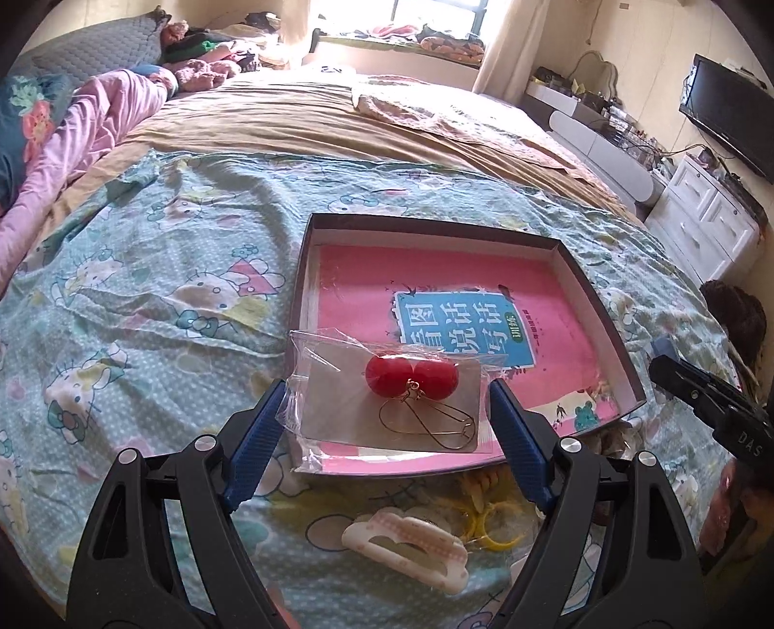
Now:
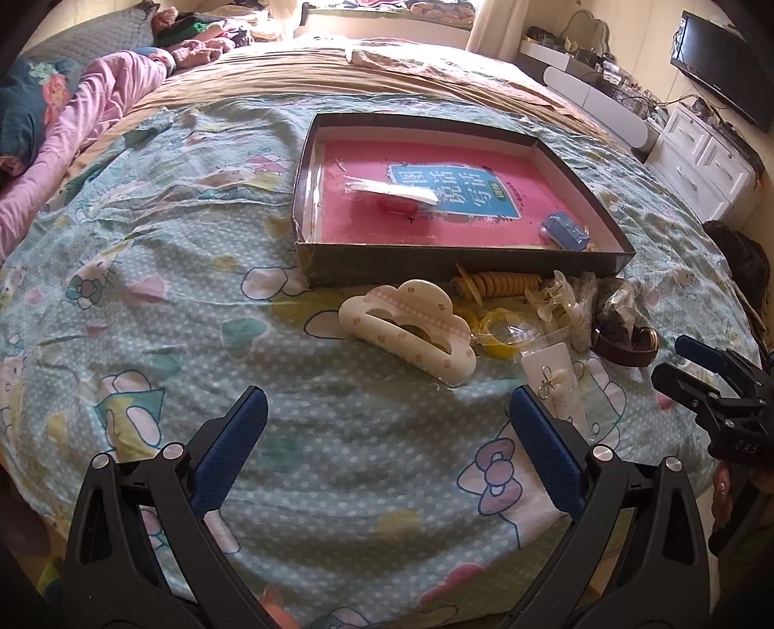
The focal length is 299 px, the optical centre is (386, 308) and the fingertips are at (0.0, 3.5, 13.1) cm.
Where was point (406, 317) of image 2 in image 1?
[407, 542]
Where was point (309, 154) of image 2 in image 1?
[303, 276]
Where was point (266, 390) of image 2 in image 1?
[275, 584]
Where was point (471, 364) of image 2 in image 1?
[465, 581]
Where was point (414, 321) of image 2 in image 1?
[414, 544]
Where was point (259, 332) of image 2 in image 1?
[261, 537]
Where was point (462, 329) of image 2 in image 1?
[460, 554]
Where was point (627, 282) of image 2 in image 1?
[631, 426]
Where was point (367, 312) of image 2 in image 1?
[370, 540]
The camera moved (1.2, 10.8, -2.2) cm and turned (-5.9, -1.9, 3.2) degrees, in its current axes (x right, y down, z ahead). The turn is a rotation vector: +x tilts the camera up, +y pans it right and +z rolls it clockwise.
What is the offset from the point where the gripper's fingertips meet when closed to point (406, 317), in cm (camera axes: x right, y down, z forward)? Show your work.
Match in image 1: (407, 542)
Lens distortion: too large to triangulate
Depth ≈ 15.6 cm
Right of the camera = (x - centre x) * depth / focal length = (406 - 386) * 15.6 / 299 = 1.0 cm
Down from the camera = (y - centre y) * depth / focal length = (317 - 308) * 15.6 / 299 = 0.5 cm
From the fingertips = (right, down, depth) - fingertips = (1.0, 0.5, 15.6) - (0.0, 3.5, 13.1) = (1.0, -3.0, 2.5) cm
Would the fingertips close on that exact spot? no
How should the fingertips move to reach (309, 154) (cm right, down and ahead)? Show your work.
Match in image 1: (303, 276)
Lens distortion: too large to triangulate
Depth ≈ 24.8 cm
Right of the camera ≈ -7.2 cm
Down from the camera ≈ -14.5 cm
From the fingertips = (right, down, depth) - fingertips = (-7.2, -14.5, 24.8) - (0.0, 3.5, 13.1) = (-7.2, -18.0, 11.7) cm
Would the fingertips close on that exact spot? no
